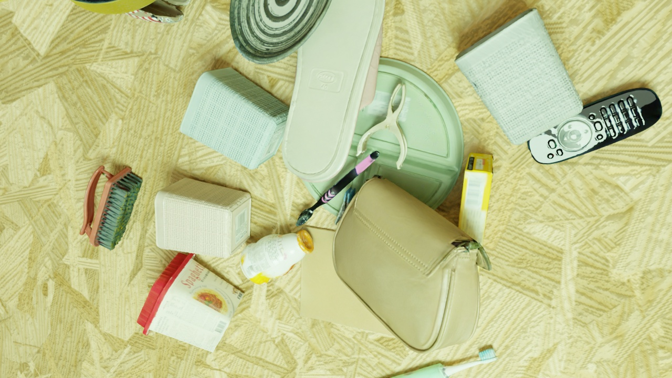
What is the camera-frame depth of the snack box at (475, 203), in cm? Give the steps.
Edges: (485, 153), (473, 239)
True span across the view ~ 10.4 cm
Apparent span = sqrt((485 - 473)**2 + (239 - 153)**2) = 87 px
Focal length ~ 480 px
Distance = focal length * true span / apparent span = 480 * 10.4 / 87 = 57.4 cm
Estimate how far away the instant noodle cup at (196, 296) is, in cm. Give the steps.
Edges: (183, 253), (143, 333)
True span across the view ~ 13.9 cm
Apparent span = sqrt((183 - 143)**2 + (333 - 253)**2) = 89 px
Distance = focal length * true span / apparent span = 480 * 13.9 / 89 = 75.0 cm
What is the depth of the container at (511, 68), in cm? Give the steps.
Edges: (494, 31), (548, 129)
True span across the view ~ 12.1 cm
Apparent span = sqrt((548 - 494)**2 + (129 - 31)**2) = 112 px
Distance = focal length * true span / apparent span = 480 * 12.1 / 112 = 51.9 cm
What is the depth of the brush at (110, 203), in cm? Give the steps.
Edges: (127, 166), (99, 246)
True span across the view ~ 13.5 cm
Apparent span = sqrt((127 - 99)**2 + (246 - 166)**2) = 85 px
Distance = focal length * true span / apparent span = 480 * 13.5 / 85 = 76.2 cm
